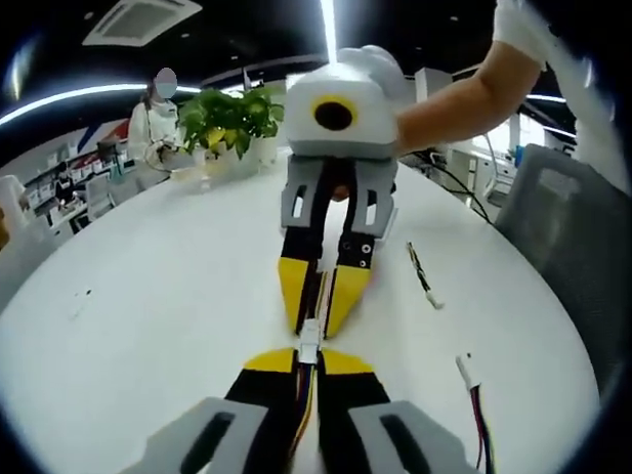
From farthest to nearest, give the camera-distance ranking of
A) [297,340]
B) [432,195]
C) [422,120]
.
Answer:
[432,195] > [422,120] > [297,340]

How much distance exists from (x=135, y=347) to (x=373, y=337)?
186 millimetres

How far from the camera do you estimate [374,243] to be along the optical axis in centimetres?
13.4

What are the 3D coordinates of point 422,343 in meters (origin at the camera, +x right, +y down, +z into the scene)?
(0.072, 0.070, 0.119)

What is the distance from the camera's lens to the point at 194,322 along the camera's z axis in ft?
0.465

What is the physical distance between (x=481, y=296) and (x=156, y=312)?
0.972 feet

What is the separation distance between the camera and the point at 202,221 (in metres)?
0.334

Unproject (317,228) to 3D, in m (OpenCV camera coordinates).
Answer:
(0.001, -0.006, 0.148)

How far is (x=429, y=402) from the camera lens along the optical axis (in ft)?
0.266

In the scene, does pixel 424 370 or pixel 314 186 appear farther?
pixel 314 186

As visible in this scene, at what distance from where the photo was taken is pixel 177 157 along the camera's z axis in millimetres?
1033

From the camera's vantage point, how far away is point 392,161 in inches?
5.85

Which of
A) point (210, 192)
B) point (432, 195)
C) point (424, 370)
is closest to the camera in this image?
point (424, 370)

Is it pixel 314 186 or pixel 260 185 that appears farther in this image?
pixel 260 185

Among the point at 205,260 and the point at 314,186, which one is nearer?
the point at 314,186

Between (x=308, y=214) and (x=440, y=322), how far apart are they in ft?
0.414

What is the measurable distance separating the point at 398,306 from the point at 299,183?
120 mm

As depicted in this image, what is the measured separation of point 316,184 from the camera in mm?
155

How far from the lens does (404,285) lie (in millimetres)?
173

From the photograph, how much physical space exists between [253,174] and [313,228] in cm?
55.3

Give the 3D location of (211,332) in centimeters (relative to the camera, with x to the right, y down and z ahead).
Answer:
(-7.7, 7.0, 13.5)

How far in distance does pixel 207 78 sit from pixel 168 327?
575.9cm

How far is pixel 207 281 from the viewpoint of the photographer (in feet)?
0.623
